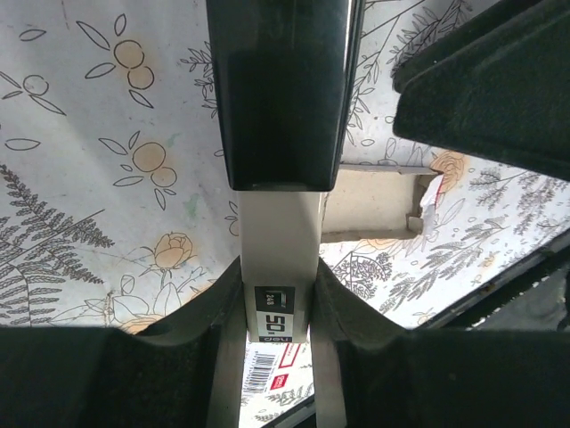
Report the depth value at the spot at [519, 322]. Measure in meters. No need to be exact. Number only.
0.30

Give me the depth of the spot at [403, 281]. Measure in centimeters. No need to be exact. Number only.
23

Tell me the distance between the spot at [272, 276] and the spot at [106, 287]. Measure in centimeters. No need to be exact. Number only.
9

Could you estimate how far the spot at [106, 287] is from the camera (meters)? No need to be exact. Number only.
0.15

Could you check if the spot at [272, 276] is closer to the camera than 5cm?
no

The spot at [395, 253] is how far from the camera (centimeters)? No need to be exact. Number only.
21

